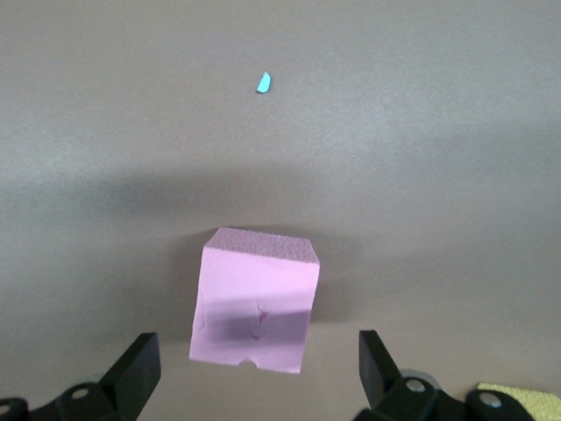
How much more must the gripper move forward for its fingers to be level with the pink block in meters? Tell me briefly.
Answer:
About 0.015 metres.
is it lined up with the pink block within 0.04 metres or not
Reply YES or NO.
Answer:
YES.
